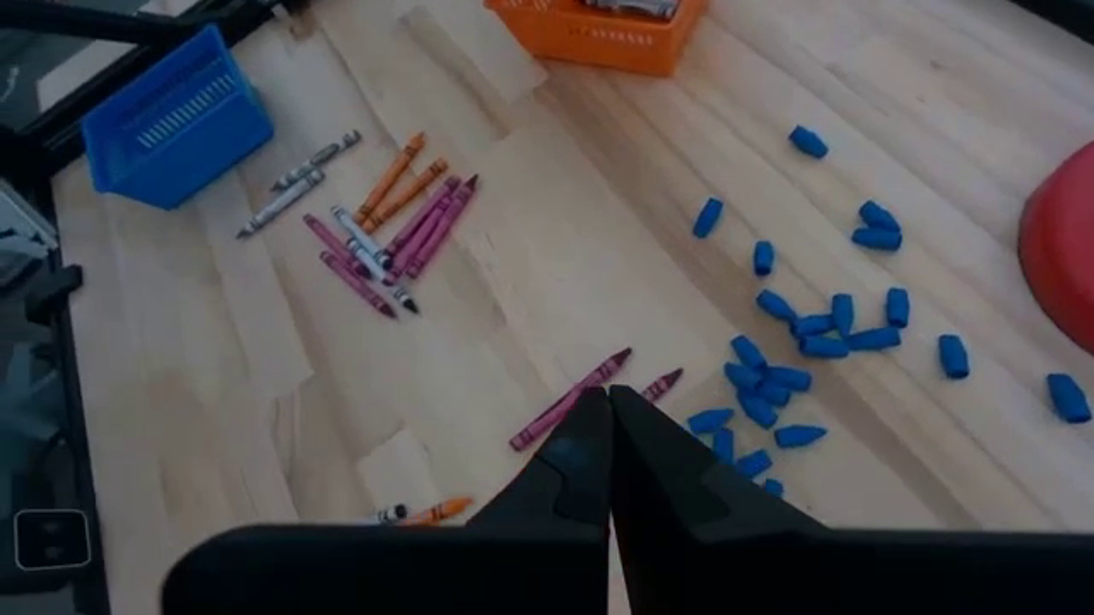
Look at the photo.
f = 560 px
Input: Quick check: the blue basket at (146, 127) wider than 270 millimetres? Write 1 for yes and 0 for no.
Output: 0
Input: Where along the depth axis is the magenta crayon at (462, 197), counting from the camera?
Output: around 416 millimetres
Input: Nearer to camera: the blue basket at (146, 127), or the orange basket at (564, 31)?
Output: the orange basket
